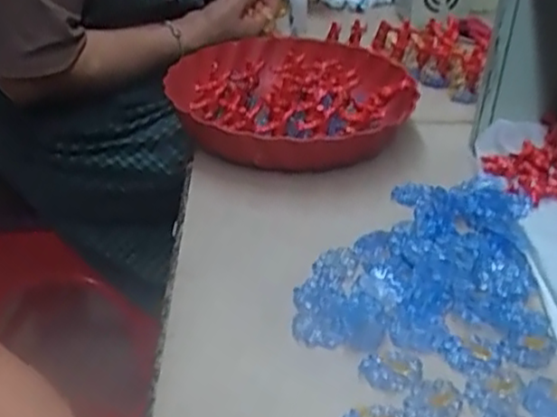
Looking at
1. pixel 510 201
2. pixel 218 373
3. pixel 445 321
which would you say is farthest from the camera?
pixel 218 373

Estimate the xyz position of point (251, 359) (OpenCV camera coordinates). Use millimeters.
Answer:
(-24, 135, 620)

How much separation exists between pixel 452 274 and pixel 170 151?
1.630ft

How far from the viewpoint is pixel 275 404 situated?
61.8cm

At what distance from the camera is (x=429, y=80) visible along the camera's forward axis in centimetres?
85.3

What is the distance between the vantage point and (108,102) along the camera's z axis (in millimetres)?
796

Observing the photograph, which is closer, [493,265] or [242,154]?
[493,265]

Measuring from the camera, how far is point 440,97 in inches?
31.74

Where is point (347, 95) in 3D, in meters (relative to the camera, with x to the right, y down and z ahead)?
(0.070, -0.114, 0.702)

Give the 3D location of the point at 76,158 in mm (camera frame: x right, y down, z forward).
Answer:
(-253, -63, 866)

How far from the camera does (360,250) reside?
1.740 ft

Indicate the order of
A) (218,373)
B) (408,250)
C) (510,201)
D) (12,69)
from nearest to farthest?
1. (408,250)
2. (510,201)
3. (218,373)
4. (12,69)

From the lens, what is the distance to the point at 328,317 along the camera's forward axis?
1.550 feet

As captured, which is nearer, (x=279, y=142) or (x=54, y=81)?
(x=279, y=142)

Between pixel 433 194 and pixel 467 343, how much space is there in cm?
16.0

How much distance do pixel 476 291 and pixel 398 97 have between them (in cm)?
24.2

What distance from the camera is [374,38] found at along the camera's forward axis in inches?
34.92

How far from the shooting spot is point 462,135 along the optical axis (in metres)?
0.686

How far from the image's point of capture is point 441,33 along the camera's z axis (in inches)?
35.02

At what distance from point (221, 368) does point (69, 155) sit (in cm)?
36.7

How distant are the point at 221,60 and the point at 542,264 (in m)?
0.393

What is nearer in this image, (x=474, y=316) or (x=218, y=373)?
(x=474, y=316)

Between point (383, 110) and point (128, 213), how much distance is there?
407 mm
